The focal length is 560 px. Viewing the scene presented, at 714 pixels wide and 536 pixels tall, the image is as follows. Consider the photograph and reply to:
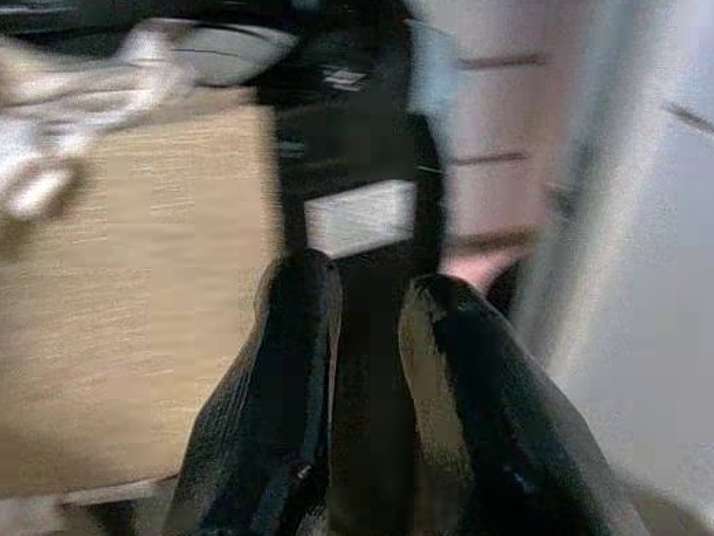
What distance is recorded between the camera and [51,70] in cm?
30.5

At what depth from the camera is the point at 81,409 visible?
38.3 cm

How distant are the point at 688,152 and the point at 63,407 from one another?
0.41m

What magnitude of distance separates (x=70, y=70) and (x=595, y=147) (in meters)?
0.30

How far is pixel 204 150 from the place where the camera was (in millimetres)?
299

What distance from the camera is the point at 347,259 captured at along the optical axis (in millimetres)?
372

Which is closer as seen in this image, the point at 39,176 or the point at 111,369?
the point at 39,176

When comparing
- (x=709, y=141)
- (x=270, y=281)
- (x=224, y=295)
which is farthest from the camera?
(x=224, y=295)

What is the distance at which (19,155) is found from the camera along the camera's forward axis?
25.9 cm

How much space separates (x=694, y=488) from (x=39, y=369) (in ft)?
1.31

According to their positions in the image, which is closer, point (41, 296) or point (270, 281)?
point (270, 281)

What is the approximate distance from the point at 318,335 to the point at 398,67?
284 mm

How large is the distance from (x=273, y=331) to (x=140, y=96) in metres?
0.32

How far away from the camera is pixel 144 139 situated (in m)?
0.29

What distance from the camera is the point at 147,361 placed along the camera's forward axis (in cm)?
37.1

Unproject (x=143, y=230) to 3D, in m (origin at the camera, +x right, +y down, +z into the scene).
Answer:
(-0.126, -0.022, 0.315)

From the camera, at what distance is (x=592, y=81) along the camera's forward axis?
288 millimetres

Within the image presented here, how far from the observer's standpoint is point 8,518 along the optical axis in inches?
16.38

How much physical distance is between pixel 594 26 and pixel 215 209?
0.22m

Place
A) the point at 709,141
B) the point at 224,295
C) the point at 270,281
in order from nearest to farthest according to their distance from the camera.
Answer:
the point at 270,281
the point at 709,141
the point at 224,295

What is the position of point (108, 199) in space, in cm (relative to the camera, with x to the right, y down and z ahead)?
(-14.0, -3.8, 29.9)

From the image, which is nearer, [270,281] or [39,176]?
[270,281]

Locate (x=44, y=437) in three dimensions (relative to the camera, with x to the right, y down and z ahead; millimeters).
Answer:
(-228, 124, 392)
